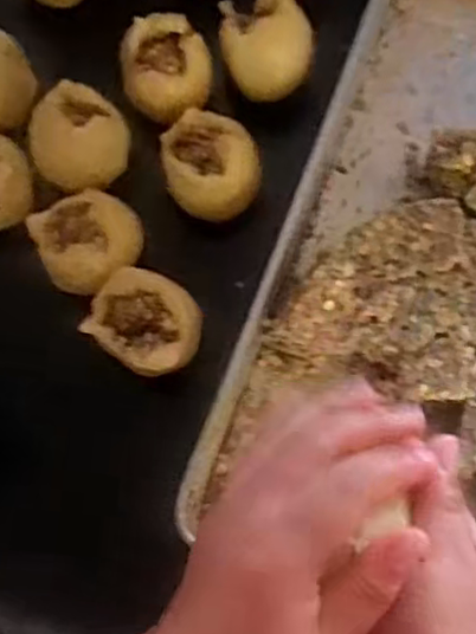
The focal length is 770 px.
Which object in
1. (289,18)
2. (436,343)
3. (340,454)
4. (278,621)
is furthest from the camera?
(289,18)

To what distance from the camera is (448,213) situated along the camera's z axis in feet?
2.072

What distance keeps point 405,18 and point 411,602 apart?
0.579m

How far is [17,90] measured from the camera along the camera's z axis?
2.282 feet

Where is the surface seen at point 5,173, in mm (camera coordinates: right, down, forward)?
(-174, -103, 657)

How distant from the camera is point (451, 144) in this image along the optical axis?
65.0 cm

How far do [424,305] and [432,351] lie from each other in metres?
0.038

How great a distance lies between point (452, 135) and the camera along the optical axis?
658 mm

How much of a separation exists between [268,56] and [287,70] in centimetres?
1.8

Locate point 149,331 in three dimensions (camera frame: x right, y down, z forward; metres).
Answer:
(-0.067, 0.015, 0.627)

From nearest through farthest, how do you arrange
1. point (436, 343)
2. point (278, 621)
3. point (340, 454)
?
point (278, 621), point (340, 454), point (436, 343)

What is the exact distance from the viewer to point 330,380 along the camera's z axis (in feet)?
2.124

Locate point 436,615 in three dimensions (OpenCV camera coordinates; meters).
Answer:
(0.076, 0.113, 0.274)

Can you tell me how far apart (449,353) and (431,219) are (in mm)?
108

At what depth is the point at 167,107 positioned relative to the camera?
26.88 inches

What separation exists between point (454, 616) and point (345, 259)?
1.252 feet

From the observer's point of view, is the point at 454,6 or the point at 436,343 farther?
the point at 454,6

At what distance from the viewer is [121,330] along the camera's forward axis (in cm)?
62.4

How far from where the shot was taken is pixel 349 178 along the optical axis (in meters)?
0.695

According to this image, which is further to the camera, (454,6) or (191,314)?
(454,6)

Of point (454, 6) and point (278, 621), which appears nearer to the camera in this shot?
point (278, 621)

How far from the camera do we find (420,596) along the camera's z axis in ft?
0.913

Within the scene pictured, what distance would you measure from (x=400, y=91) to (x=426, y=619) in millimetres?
538
